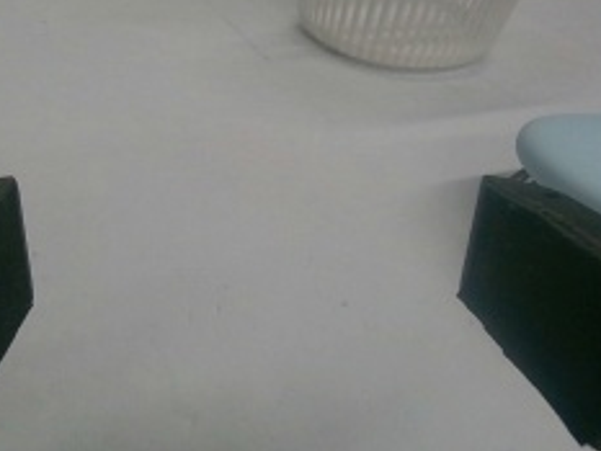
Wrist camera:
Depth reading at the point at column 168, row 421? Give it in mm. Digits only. 146
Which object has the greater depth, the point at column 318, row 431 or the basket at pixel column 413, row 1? basket at pixel column 413, row 1
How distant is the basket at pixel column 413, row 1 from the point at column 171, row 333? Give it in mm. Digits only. 229
